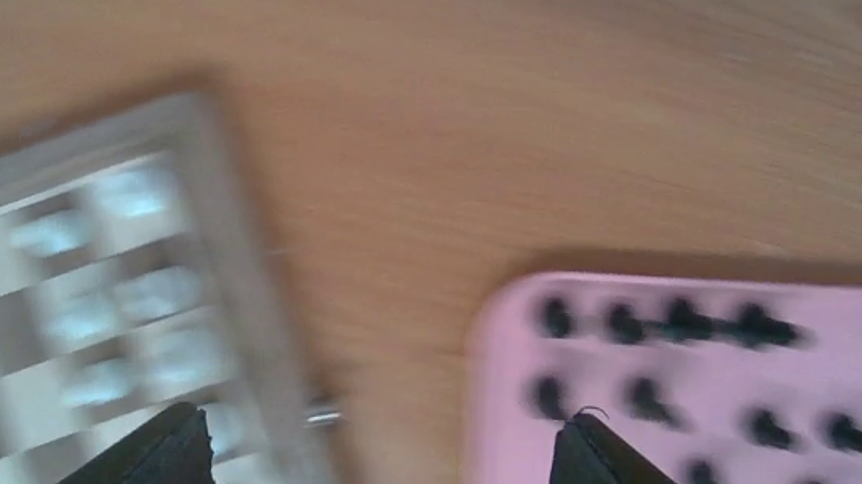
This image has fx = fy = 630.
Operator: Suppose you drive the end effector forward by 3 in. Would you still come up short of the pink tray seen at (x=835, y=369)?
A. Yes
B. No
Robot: A
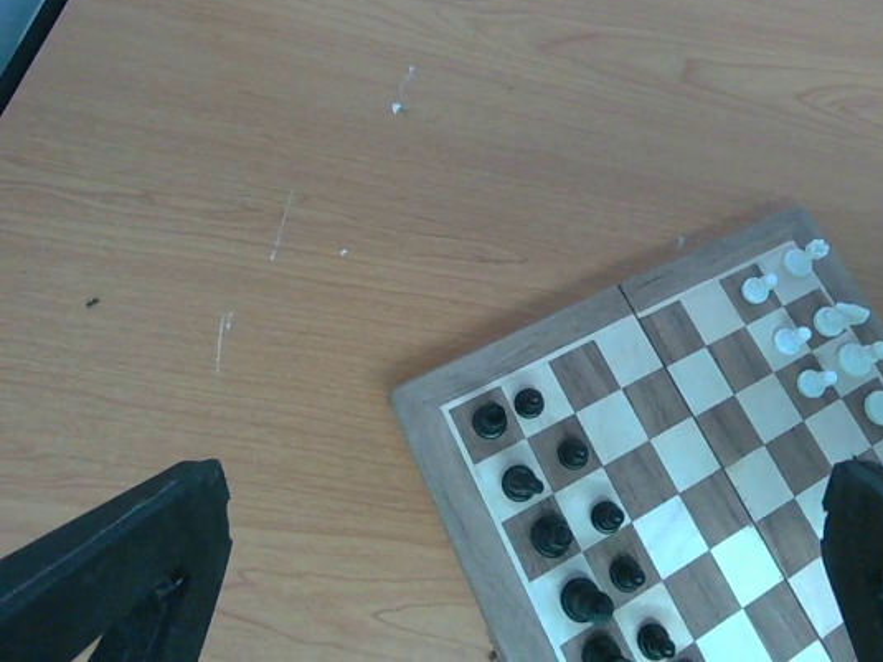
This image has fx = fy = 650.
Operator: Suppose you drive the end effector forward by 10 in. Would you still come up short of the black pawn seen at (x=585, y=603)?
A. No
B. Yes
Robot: A
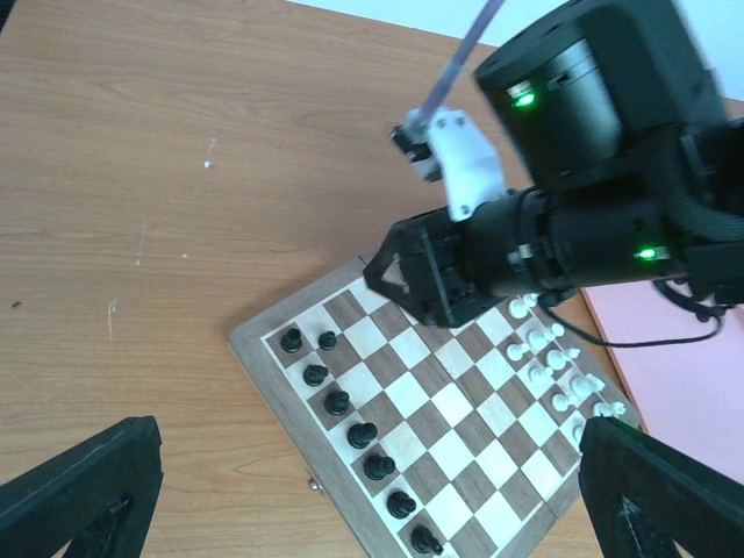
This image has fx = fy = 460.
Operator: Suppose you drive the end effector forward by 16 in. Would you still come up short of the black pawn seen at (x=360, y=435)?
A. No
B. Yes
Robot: A
